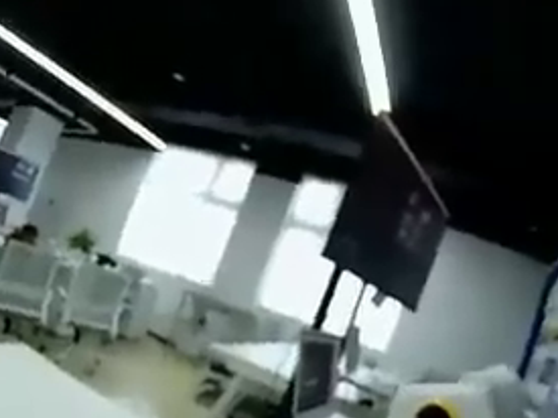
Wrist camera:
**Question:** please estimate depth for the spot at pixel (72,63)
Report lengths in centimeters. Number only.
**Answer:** 392

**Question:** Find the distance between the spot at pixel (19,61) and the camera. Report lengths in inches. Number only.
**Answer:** 165

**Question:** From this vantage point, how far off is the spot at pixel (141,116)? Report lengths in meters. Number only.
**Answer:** 4.84

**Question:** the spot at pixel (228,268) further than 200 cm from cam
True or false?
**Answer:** True.

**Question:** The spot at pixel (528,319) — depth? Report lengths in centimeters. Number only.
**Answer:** 384

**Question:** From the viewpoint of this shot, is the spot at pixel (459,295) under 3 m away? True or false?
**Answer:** False.

